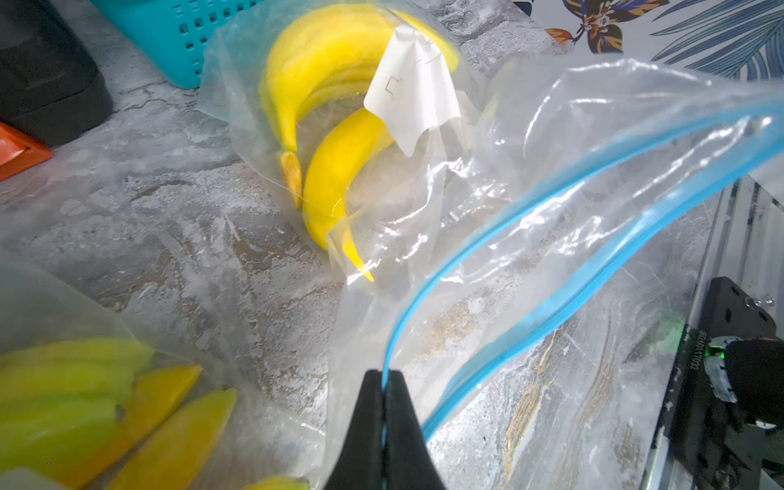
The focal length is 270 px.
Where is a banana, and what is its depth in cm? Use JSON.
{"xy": [167, 462], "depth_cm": 13.6}
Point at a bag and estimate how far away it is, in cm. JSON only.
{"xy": [107, 395], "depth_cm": 11.8}
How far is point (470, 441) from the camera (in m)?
0.197
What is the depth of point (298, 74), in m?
0.193
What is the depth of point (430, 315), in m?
0.219
